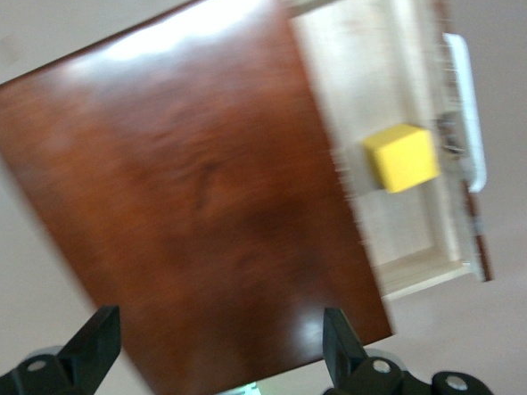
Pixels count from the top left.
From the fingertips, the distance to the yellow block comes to 24.2 cm.
